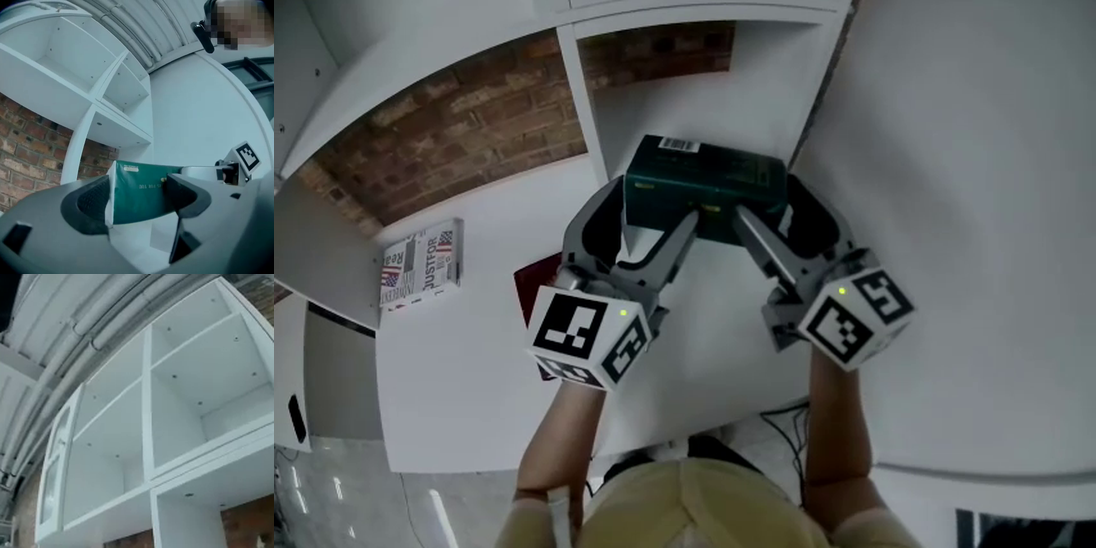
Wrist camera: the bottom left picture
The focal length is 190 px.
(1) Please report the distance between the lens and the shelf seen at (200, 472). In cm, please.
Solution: 25.7cm
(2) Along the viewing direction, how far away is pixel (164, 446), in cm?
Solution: 39.6cm
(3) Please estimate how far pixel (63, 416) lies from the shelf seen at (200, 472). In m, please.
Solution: 0.872m
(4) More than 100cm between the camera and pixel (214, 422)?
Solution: no
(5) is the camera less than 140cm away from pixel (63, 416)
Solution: yes
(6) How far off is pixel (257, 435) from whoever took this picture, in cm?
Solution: 21.7cm
